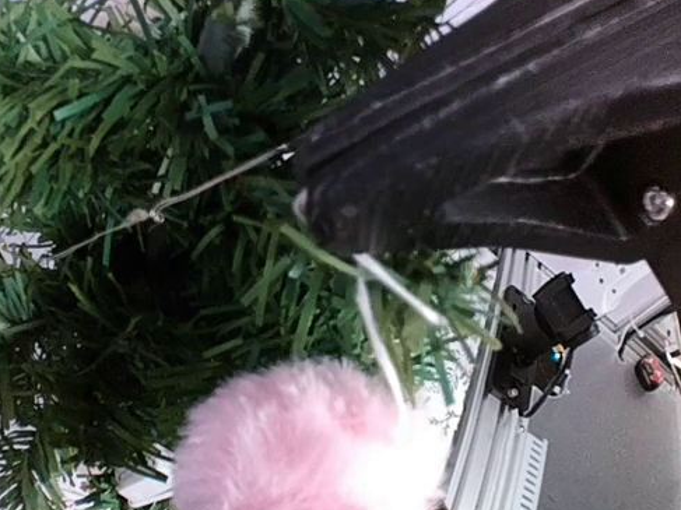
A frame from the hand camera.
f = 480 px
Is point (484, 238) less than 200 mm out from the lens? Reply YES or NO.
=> YES
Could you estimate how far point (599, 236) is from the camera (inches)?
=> Close to 3.2 in.
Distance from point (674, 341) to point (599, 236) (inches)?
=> My estimate is 43.3 in.
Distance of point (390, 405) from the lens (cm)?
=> Close to 6.9 cm.
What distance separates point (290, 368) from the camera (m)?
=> It's 0.070 m away.
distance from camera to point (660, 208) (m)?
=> 0.074 m from the camera.
